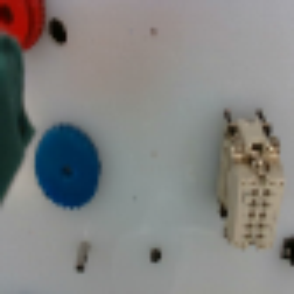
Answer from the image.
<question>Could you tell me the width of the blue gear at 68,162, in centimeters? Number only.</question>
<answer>8.0</answer>
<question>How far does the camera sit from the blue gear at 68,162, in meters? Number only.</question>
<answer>0.290</answer>
